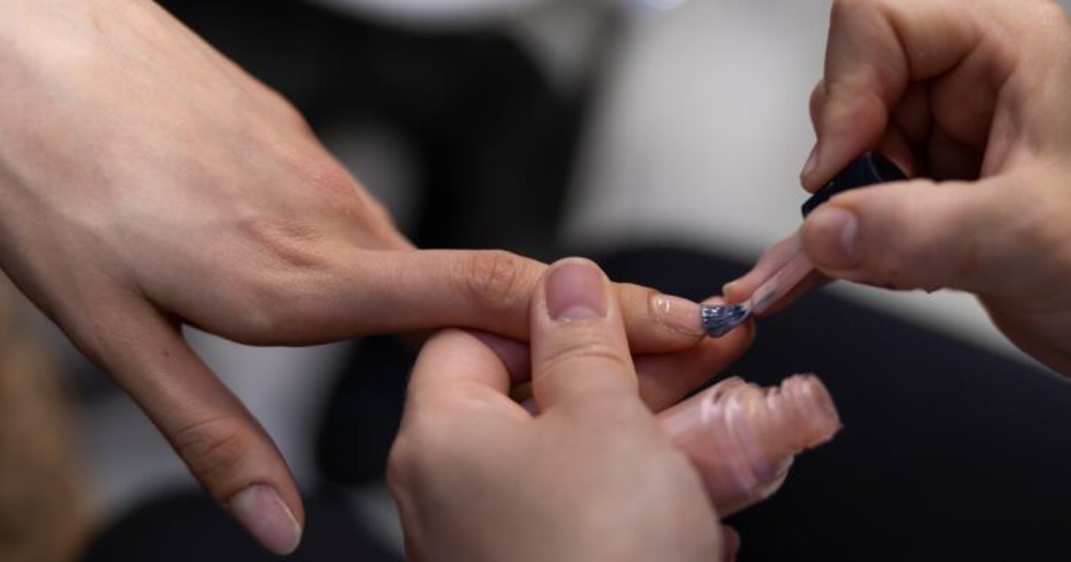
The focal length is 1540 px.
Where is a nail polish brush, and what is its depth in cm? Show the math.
Location: (793, 248)
Edge pixels: (714, 337), (882, 157)
Size in pixels = √((882 - 714)² + (337 - 157)²) = 246 px
True size ≈ 4.8 cm
Depth = focal length · true size / size in pixels = 1540 · 4.8 / 246 = 30.0 cm
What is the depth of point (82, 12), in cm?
32.3
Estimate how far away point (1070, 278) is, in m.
0.274
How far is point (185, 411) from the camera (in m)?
0.304
